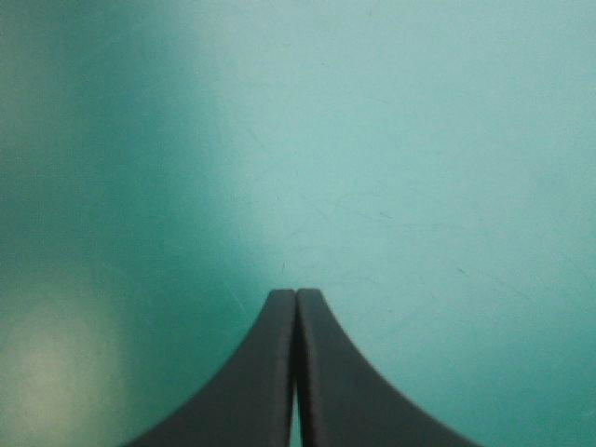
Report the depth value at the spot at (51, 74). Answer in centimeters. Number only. 29
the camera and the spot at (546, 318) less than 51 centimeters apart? yes
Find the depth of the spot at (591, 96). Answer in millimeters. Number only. 325
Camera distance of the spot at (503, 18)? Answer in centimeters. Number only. 33
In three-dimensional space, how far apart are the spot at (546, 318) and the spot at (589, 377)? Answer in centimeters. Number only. 4
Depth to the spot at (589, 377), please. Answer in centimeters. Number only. 29
